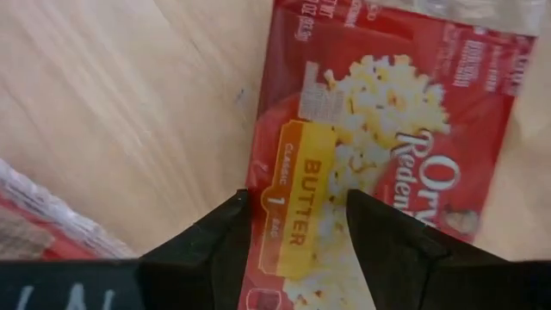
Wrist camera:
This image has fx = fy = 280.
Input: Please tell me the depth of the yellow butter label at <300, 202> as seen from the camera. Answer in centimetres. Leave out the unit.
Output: 10.6
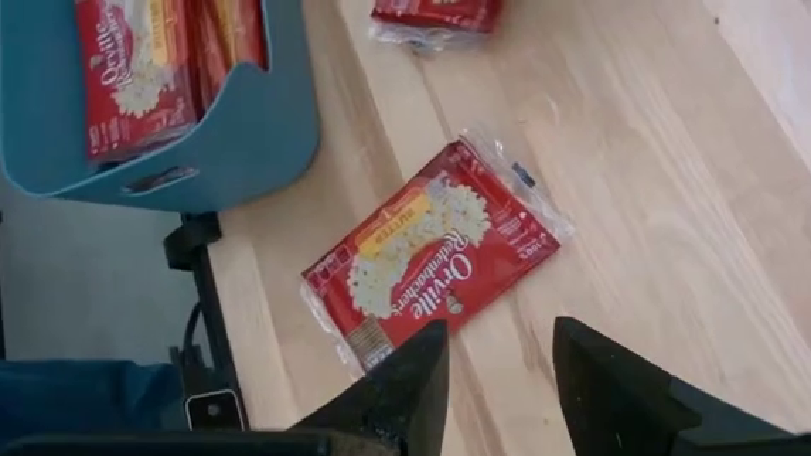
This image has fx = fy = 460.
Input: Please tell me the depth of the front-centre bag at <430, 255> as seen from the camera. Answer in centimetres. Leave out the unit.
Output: 31.2
